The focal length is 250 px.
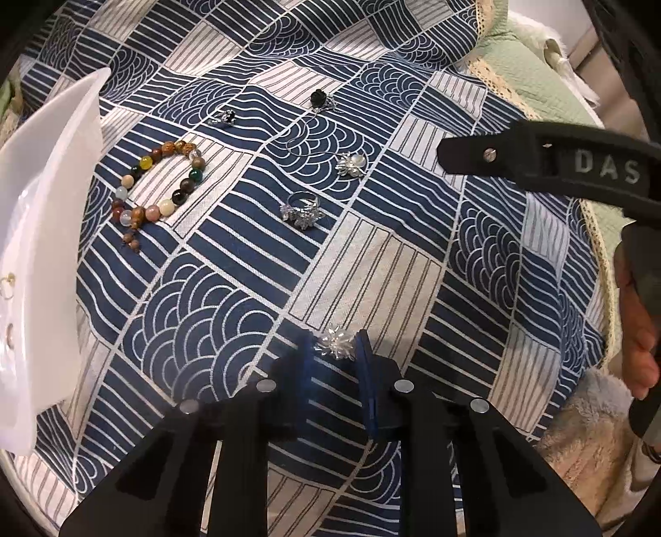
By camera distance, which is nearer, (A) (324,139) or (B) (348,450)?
(B) (348,450)

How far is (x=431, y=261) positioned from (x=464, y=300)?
3.4 centimetres

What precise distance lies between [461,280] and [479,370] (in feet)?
0.200

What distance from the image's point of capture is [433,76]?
23.4cm

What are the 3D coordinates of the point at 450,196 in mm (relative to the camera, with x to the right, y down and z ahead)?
(94, -60, 175)

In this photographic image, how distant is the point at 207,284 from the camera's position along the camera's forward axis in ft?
0.403

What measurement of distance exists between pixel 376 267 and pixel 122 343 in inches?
6.04

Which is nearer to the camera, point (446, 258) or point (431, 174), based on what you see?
point (446, 258)

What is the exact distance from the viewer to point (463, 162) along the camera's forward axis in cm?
9.4

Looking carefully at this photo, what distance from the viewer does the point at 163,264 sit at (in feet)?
0.396

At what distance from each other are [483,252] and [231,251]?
6.70 inches

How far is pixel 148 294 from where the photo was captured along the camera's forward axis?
0.114m

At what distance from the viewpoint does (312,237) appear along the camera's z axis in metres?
0.143

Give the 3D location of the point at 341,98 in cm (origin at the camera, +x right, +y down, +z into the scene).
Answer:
(1.1, -16.4, 19.6)

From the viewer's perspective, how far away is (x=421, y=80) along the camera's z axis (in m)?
0.218

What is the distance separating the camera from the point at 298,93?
0.618 feet

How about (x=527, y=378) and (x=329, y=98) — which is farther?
(x=329, y=98)

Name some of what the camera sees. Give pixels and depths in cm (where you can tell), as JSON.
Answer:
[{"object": "silver crystal ring", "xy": [301, 208]}, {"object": "pearl flower brooch", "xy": [351, 165], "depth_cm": 15.8}, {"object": "multicolour bead bracelet", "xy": [159, 188]}, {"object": "small dark ring", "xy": [225, 117]}, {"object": "silver flower brooch", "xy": [337, 345], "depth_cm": 12.4}, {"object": "white plastic tray", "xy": [41, 231]}]
